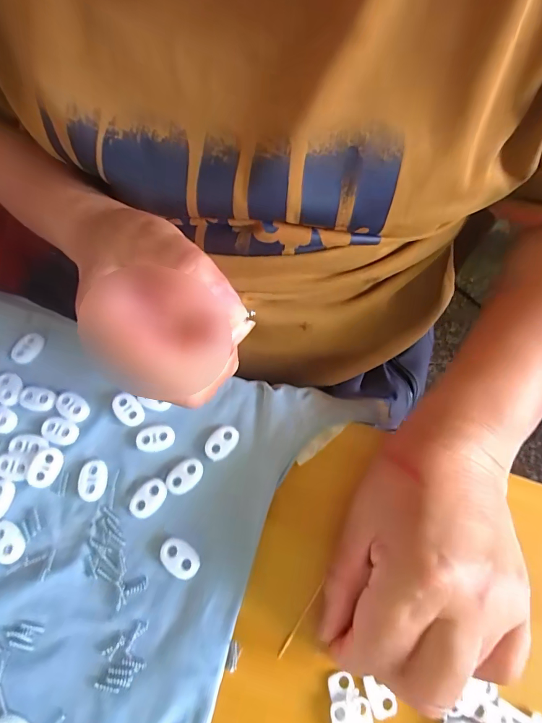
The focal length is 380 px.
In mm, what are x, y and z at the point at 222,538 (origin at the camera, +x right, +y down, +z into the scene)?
(-26, 95, 202)

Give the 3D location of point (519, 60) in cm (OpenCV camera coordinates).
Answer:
(10.6, -12.8, 16.0)

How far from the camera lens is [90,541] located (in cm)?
20.3

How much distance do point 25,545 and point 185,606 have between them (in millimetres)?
93

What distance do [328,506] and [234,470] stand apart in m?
0.059

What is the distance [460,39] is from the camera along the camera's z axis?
6.02 inches

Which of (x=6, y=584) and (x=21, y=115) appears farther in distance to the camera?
(x=21, y=115)

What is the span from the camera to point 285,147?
175 millimetres

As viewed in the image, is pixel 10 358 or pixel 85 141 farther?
pixel 10 358

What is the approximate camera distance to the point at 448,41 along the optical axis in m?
0.154

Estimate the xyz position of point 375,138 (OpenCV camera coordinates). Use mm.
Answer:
(49, -105, 178)

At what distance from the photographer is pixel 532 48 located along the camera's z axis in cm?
15.8

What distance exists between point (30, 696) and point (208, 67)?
0.307 meters

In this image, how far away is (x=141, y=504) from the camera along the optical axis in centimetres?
21.0

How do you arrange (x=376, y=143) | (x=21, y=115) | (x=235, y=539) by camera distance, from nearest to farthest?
(x=376, y=143), (x=235, y=539), (x=21, y=115)

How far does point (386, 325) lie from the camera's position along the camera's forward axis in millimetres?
298

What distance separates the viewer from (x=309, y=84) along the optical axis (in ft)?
0.532

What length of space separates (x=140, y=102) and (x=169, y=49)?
0.027 meters

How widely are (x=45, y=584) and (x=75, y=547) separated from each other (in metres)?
0.020

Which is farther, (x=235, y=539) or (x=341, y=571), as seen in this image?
(x=235, y=539)

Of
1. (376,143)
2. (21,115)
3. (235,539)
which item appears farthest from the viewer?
(21,115)

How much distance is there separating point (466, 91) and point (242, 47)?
10.1cm

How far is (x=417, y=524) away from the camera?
15.4 cm
